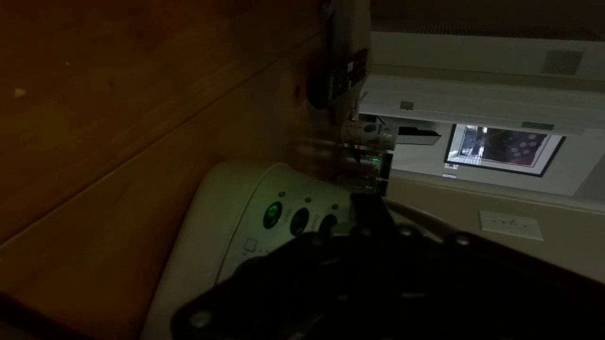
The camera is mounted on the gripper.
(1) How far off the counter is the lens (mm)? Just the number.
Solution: 132
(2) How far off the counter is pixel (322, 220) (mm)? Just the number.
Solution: 86
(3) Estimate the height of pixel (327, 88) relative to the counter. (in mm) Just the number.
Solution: 17
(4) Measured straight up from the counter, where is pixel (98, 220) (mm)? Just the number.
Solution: 0
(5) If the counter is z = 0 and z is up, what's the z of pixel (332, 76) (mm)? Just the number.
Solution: 19
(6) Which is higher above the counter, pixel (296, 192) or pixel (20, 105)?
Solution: pixel (296, 192)
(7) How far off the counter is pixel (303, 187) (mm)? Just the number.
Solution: 68
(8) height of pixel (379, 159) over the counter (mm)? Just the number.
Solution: 61
